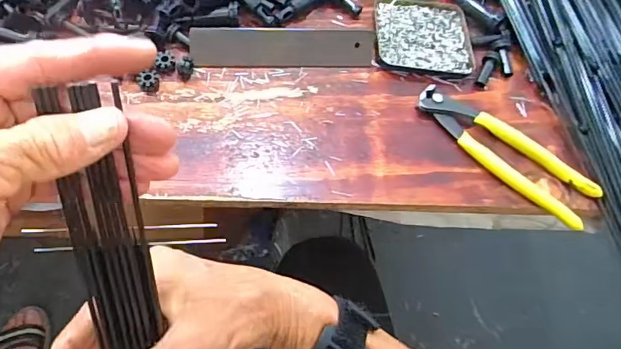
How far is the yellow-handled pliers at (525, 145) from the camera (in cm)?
43.9
